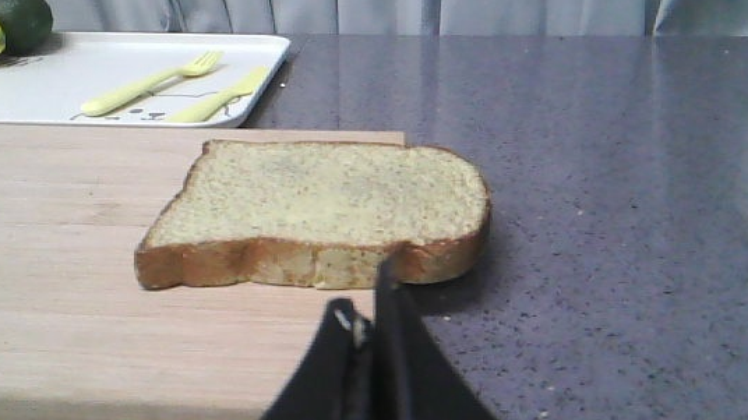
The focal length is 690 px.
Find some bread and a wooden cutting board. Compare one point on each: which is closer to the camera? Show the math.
Bread: at (282, 214), depth ~ 29.2 cm
Wooden cutting board: at (41, 336), depth ~ 24.4 cm
Compare the depths: 24.4 < 29.2
Closer to the camera: wooden cutting board
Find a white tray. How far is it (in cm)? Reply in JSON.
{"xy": [43, 85], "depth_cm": 57.5}
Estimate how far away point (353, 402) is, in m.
0.08
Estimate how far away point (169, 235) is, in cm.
27.5
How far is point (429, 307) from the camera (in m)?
0.29
